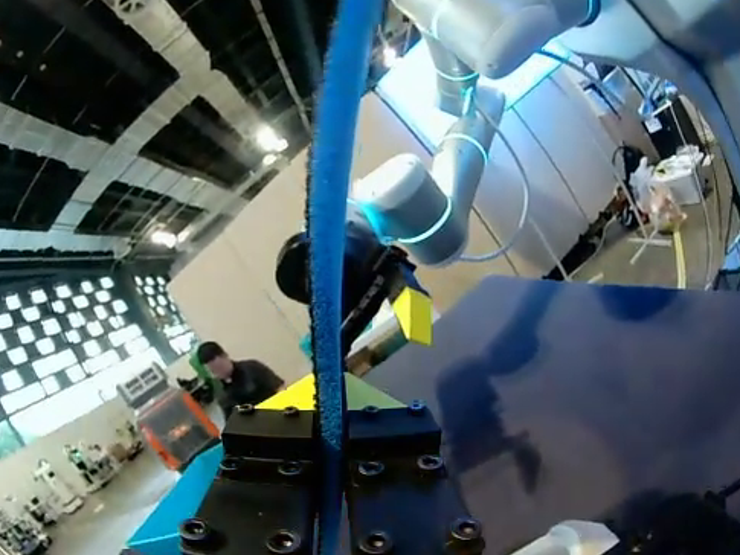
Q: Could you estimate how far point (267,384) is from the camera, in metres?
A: 1.88
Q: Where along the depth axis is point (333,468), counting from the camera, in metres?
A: 0.08
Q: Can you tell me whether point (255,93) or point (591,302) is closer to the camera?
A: point (591,302)
